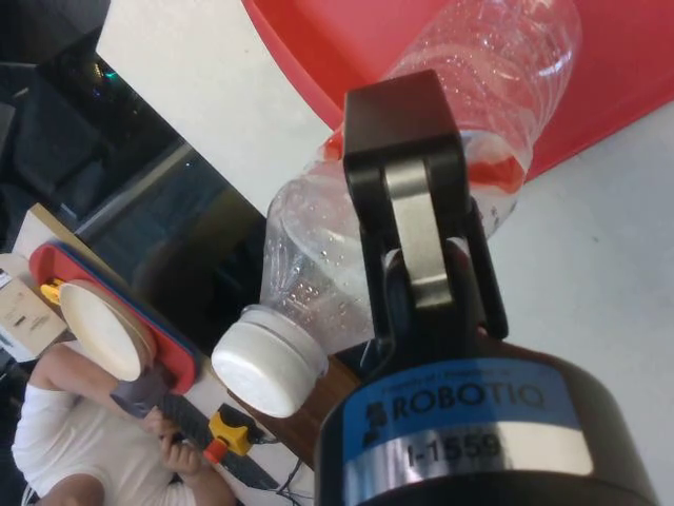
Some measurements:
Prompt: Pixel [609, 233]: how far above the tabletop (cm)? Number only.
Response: 0.0

